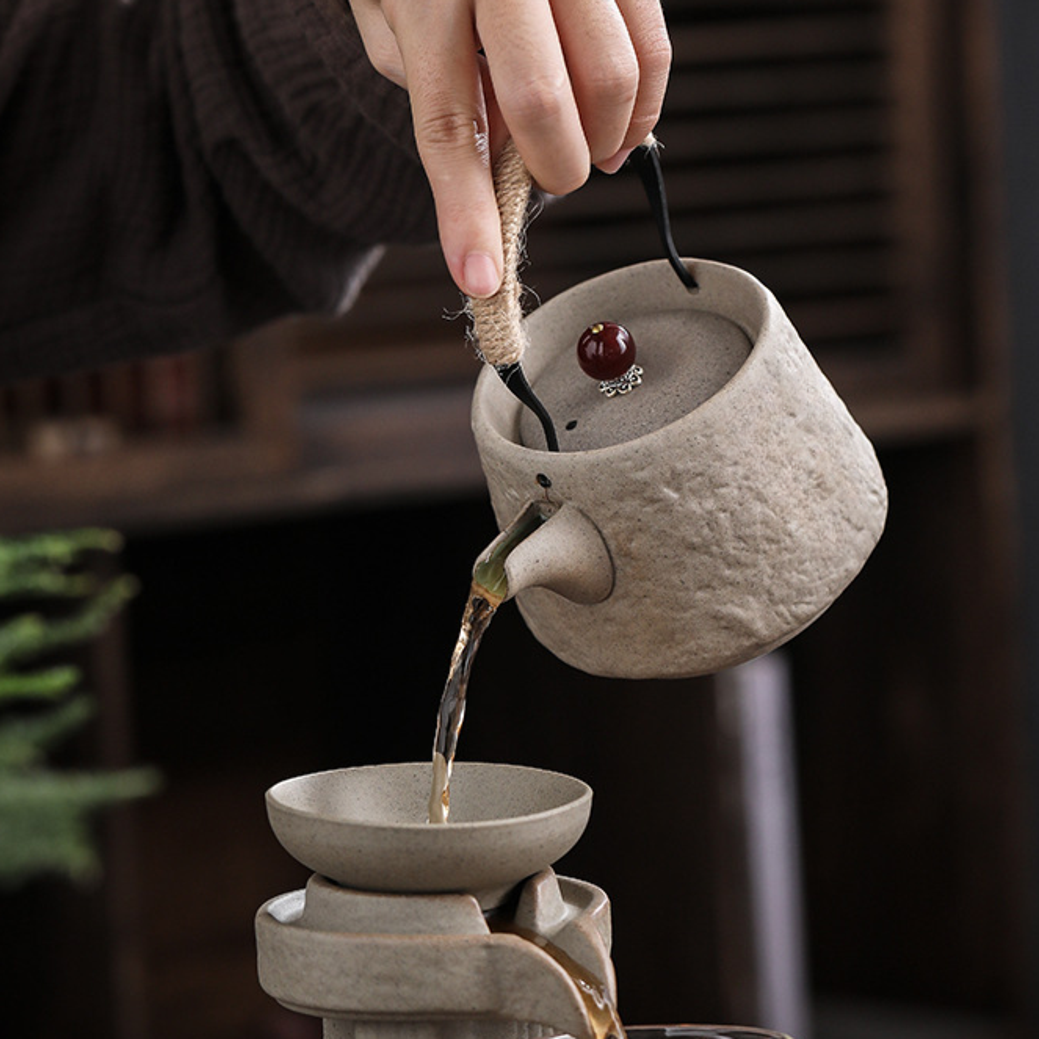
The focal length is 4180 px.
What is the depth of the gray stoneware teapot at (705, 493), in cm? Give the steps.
Endpoints: (663, 259), (663, 678)
Real span ≈ 10.6 cm
Apparent span = 678 - 259 = 419 px
Distance = focal length * real span / apparent span = 4180 * 10.6 / 419 = 105.7 cm
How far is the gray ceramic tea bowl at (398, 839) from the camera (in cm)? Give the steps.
Endpoints: (267, 816), (590, 816)
Real span ≈ 7.7 cm
Apparent span = 590 - 267 = 323 px
Distance = focal length * real span / apparent span = 4180 * 7.7 / 323 = 99.6 cm
